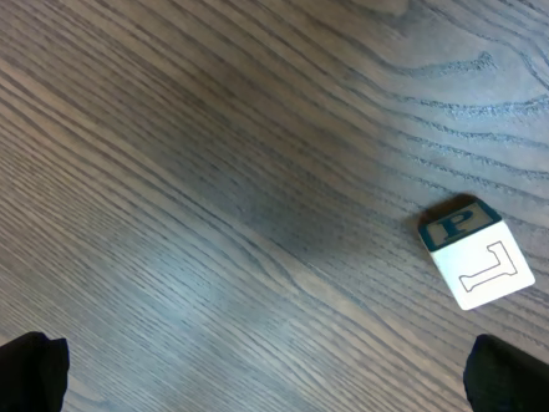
<question>For someone facing the lens head-on, which arm, right or left, would have to reach across their body to touch the cream-white cube @ column 468, row 240?</question>
<answer>Right.</answer>
<question>Ignoring the half of the frame that the cream-white cube @ column 468, row 240 is in, which half remains to look at, right or left?</question>
<answer>Left.</answer>
